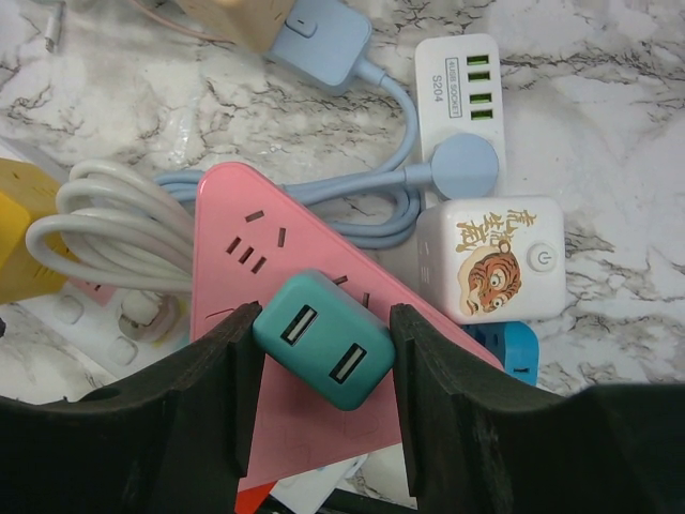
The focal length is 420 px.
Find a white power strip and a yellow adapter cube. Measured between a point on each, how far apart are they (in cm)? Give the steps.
White power strip: pixel (457, 66), depth ~ 24.0 cm
Yellow adapter cube: pixel (27, 190), depth ~ 21.4 cm
Offset across the image ~ 24.0 cm
Depth offset = 24.0 - 21.4 = 2.6 cm
Total distance = sqrt(offset across the image**2 + depth offset**2) = sqrt(24.0**2 + 2.6**2) = 24.1 cm
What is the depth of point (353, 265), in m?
0.165
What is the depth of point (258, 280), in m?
0.167
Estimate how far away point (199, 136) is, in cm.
27.7
